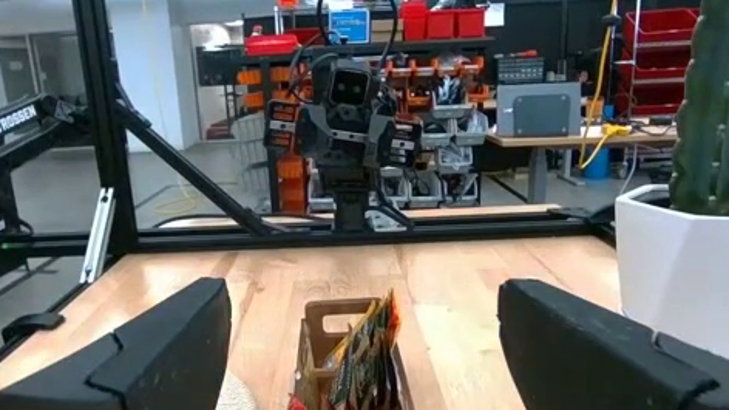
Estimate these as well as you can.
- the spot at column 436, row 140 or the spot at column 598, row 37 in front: The spot at column 436, row 140.
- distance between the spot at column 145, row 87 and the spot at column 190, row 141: 0.7 m.
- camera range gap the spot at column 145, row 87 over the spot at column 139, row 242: 4.1 m.
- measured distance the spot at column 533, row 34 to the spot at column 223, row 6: 2.9 m.
